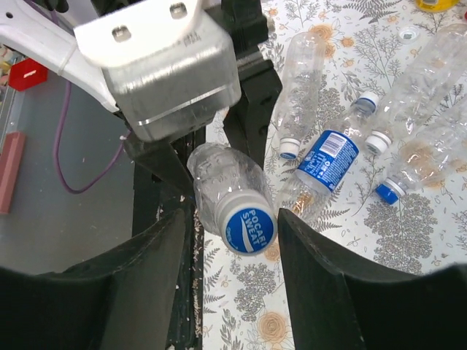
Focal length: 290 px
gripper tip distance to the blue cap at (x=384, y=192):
31.7 centimeters
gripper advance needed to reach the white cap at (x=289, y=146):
23.5 centimeters
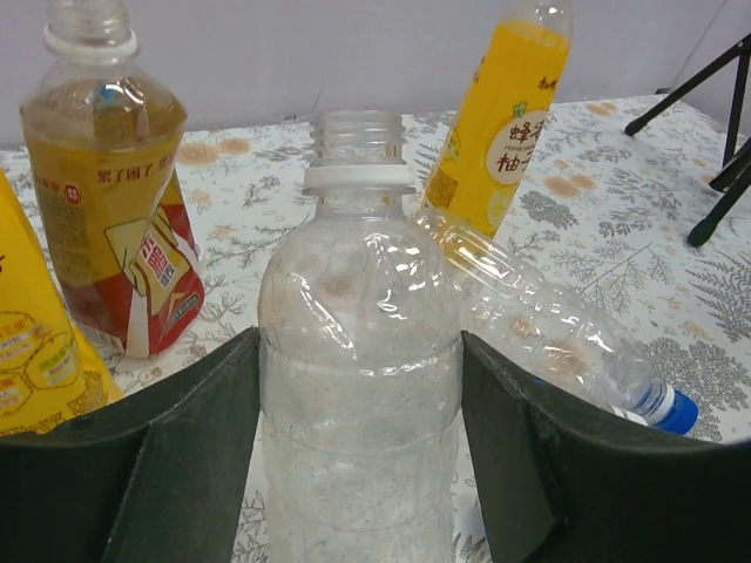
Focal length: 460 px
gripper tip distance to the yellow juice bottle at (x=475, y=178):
20.9 centimeters
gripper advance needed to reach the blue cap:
3.5 centimeters
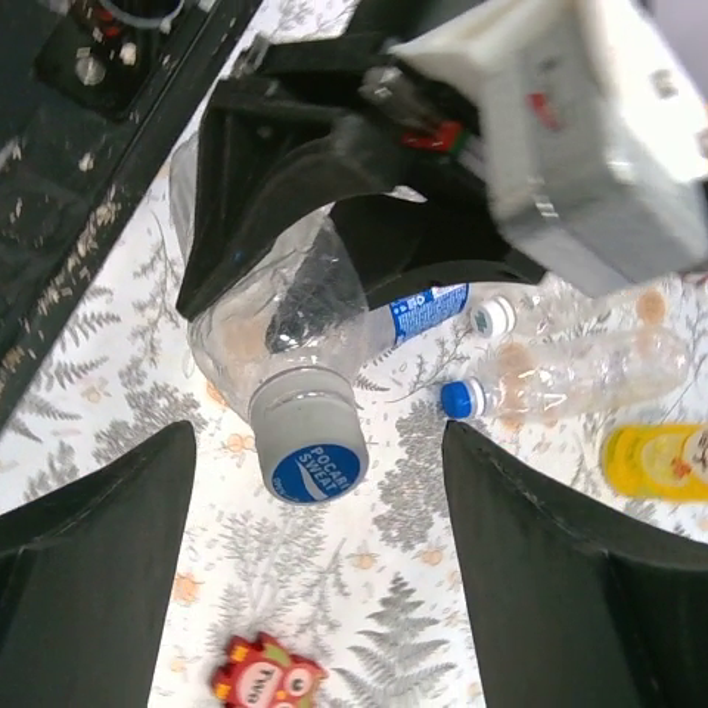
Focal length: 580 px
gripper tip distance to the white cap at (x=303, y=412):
0.9 centimeters
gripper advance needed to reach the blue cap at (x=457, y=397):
18.9 centimeters
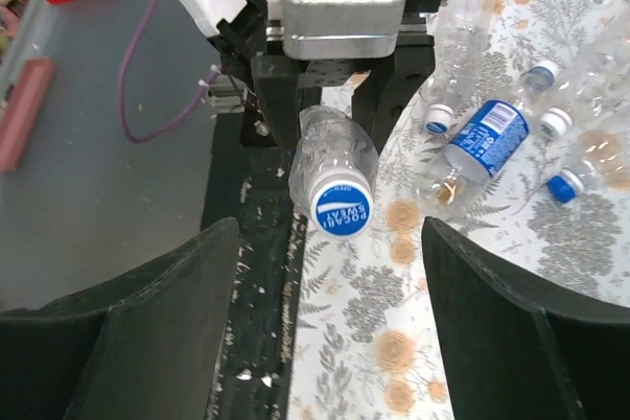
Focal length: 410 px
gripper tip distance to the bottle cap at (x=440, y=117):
35.2 centimeters
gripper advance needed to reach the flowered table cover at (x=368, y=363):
4.3 centimeters
